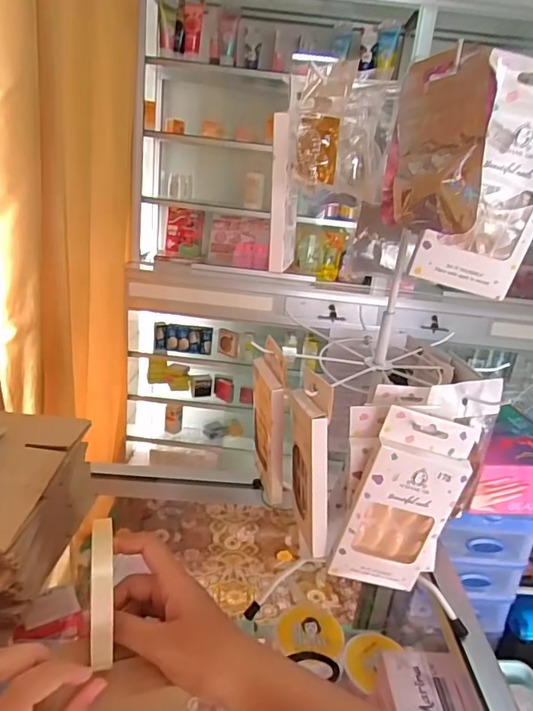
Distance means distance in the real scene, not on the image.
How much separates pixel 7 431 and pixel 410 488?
38.6 centimetres

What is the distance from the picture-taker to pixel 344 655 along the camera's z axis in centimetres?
59.2

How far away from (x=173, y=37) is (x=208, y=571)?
1.850 meters

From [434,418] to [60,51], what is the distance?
3.727 ft

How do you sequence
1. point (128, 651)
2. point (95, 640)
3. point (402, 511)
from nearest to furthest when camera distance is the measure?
point (95, 640), point (128, 651), point (402, 511)

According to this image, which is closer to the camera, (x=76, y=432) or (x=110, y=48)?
(x=76, y=432)

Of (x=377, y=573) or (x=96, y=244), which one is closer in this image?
(x=377, y=573)

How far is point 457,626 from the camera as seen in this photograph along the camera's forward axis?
453 millimetres

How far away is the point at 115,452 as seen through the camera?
5.766 ft

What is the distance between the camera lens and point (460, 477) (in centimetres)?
35.8

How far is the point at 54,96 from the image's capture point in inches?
41.82

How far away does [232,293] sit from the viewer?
74.04 inches

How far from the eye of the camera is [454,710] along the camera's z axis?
444mm

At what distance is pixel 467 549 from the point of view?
634 millimetres

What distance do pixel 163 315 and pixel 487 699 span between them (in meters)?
1.758

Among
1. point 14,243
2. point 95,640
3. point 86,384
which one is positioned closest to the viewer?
point 95,640

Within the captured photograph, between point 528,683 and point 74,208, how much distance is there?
1.244 m

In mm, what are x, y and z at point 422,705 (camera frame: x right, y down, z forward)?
(137, 308, 443)

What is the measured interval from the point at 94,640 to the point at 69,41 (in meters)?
1.245

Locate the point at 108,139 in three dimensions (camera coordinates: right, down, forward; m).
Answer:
(-0.448, -0.610, 1.427)

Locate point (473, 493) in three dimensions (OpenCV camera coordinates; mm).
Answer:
(237, 158, 577)

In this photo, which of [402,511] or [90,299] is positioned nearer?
[402,511]

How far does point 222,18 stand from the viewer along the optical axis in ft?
5.440
